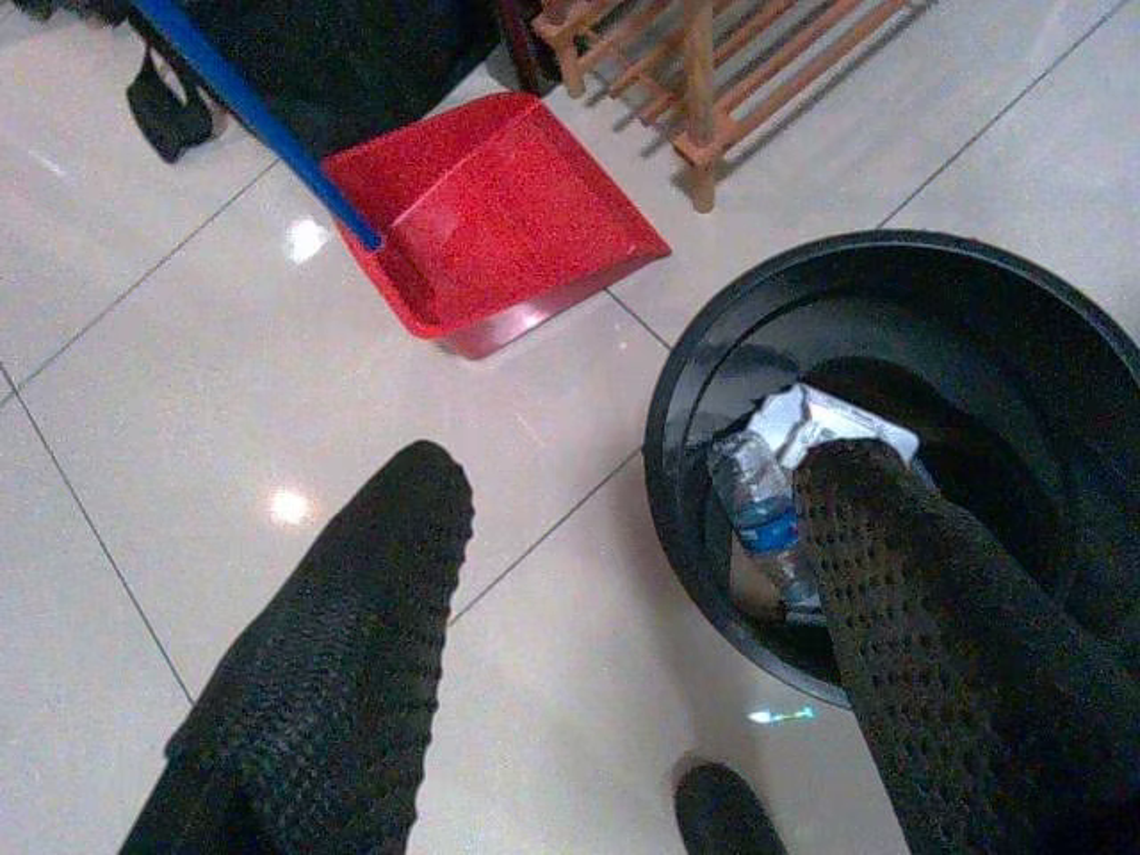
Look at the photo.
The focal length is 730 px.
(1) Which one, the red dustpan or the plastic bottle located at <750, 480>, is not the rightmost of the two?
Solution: The red dustpan.
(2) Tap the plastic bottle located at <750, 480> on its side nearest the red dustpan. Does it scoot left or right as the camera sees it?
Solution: Right.
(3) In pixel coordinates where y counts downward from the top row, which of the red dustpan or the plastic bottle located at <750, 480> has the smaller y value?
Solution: The red dustpan.
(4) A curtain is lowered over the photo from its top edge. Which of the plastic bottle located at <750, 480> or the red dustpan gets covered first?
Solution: The red dustpan.
